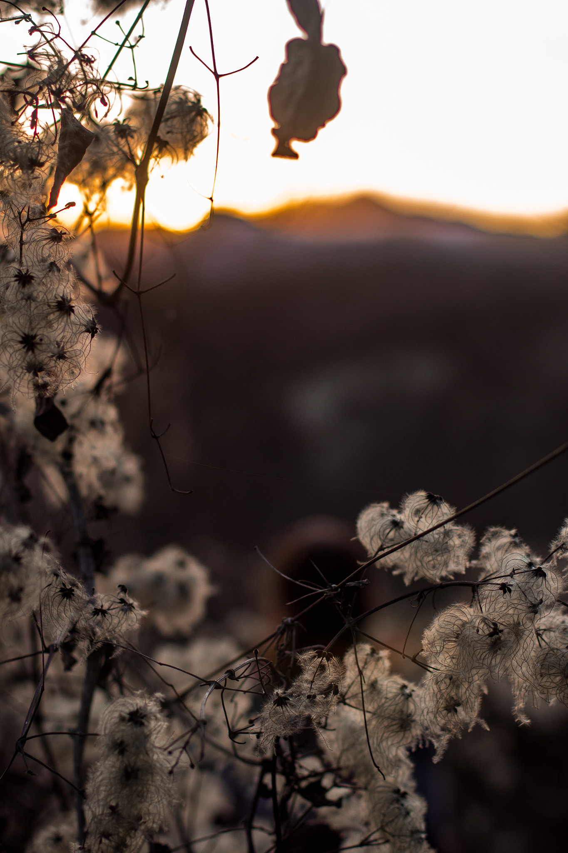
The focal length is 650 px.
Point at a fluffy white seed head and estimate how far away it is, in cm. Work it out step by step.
Pixel: (425, 548)
Endpoints: (358, 519), (468, 554)
Size in the image = √((468 - 358)² + (554 - 519)²) = 115 px
Actual size ≈ 5.0 cm
Depth = focal length · actual size / size in the image = 650 · 5.0 / 115 = 28.3 cm
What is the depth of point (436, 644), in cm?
24.9
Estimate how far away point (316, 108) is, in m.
0.288
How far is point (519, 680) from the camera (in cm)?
24.5
